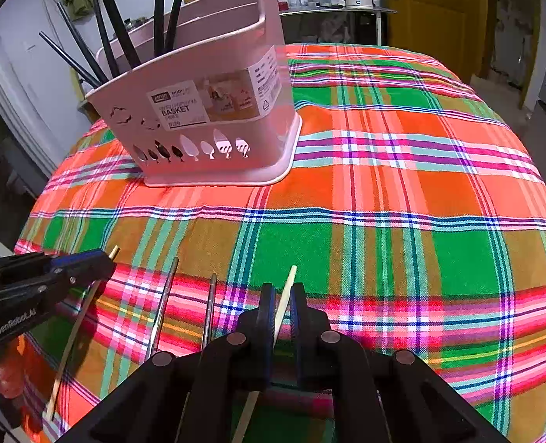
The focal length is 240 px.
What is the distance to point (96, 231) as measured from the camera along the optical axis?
0.623ft

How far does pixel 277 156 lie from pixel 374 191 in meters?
0.07

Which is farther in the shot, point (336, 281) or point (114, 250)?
point (114, 250)

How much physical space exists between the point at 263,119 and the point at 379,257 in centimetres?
10.6

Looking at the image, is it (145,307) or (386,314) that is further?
(145,307)

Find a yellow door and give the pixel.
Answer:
(430,5)

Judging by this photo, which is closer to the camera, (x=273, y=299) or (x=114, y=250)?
(x=273, y=299)

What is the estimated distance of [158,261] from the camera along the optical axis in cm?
15.5

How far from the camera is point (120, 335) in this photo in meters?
0.13

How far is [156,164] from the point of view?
188 millimetres

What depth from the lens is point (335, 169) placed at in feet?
0.55

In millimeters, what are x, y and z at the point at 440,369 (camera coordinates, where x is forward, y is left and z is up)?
(81, -84, -74)

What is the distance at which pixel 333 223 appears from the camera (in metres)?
0.14

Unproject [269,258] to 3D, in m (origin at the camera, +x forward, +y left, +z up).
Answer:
(0.139, 0.002, -0.022)

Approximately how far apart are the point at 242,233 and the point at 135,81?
0.407ft

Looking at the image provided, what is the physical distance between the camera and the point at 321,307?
11.7cm

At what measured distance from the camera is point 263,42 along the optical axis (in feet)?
0.35

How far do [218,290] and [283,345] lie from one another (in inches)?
1.96
